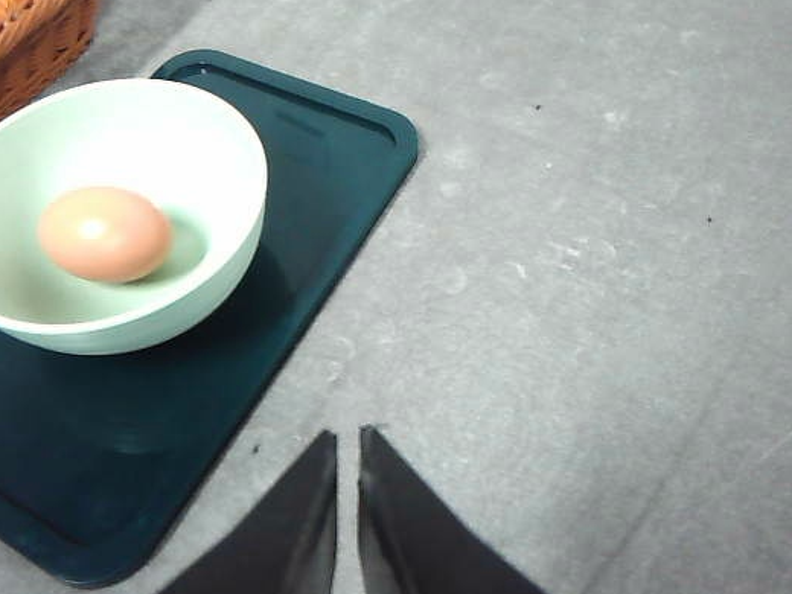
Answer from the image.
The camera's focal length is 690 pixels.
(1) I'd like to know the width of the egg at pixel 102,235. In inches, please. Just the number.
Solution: 2.1
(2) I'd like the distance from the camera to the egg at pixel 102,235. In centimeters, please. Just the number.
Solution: 28.1
